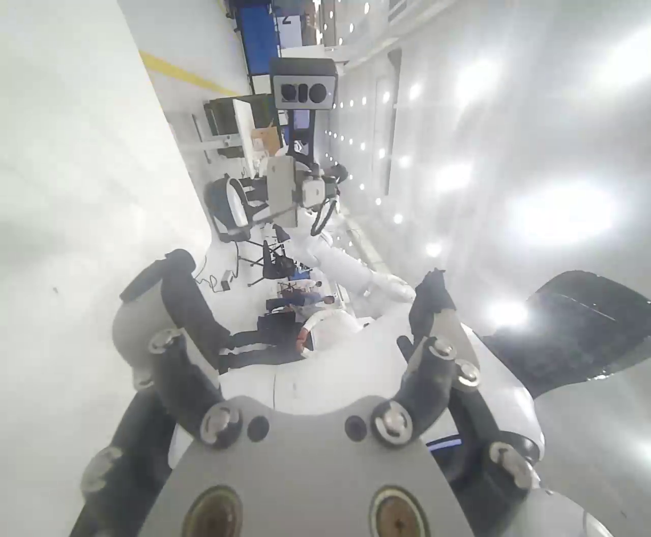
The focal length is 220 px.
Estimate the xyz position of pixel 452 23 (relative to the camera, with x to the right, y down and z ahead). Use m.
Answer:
(2.686, -4.695, 4.364)

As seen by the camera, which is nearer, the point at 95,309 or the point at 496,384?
the point at 95,309

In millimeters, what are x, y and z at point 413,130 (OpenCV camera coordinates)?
(2443, -3295, 5497)

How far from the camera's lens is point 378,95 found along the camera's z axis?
6163 millimetres

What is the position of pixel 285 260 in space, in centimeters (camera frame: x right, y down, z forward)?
(-47.1, -10.6, 386.4)

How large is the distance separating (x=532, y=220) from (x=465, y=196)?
4.112 feet

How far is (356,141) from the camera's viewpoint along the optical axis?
21.890 ft

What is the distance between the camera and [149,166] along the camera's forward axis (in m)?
0.509

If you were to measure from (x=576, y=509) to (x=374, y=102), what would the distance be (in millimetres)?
7870

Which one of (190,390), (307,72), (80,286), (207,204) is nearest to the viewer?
(190,390)

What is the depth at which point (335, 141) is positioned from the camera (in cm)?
661.1

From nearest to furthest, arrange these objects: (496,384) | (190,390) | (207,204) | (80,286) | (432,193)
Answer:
(190,390) → (80,286) → (496,384) → (207,204) → (432,193)

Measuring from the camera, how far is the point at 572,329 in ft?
1.322

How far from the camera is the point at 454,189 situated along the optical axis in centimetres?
470.0

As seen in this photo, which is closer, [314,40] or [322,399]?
[322,399]

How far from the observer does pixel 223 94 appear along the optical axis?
12.418 ft

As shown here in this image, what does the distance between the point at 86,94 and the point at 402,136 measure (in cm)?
688.1

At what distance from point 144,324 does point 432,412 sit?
93 millimetres

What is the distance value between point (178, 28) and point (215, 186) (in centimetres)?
169.9

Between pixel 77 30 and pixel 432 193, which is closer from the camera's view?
pixel 77 30

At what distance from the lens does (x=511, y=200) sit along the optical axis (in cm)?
378.7

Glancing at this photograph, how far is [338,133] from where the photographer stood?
6.544m

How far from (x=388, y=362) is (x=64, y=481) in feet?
1.514
